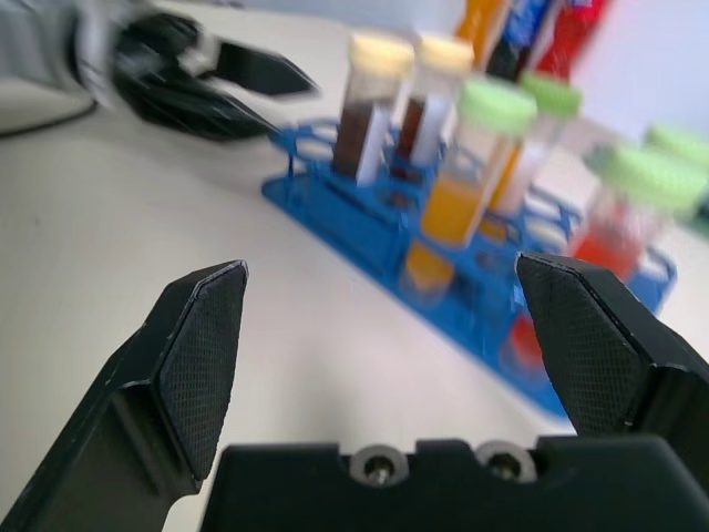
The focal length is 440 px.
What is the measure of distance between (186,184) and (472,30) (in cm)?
69.3

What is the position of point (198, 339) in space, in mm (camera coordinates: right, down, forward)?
(-25, 13, 74)

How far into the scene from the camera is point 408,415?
194 millimetres

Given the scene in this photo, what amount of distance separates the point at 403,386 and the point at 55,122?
0.306 meters

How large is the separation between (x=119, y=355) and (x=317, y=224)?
0.223 meters

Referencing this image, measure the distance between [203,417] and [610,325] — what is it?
68 millimetres

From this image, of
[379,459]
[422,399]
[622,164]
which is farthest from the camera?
[422,399]

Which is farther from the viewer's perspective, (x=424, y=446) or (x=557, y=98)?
(x=557, y=98)

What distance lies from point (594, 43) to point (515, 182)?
586 millimetres

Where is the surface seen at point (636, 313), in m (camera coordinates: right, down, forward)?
(0.046, 0.008, 0.069)

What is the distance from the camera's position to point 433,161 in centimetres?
30.1

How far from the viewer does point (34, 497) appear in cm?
4.9

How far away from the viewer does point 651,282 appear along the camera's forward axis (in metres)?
0.243

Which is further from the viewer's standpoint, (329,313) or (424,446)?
(329,313)

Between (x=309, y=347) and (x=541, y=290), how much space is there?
136mm

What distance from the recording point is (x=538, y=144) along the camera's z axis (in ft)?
0.787

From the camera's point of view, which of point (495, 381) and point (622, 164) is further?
point (495, 381)

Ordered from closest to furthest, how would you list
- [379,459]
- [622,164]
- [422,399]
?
[379,459], [622,164], [422,399]

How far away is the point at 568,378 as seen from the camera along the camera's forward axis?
3.21 inches

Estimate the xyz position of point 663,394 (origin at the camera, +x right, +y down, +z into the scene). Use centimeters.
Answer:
(4.5, 1.8, 6.2)

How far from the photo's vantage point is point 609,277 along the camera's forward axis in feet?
0.256

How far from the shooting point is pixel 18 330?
0.182 meters

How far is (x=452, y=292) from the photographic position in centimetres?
25.7
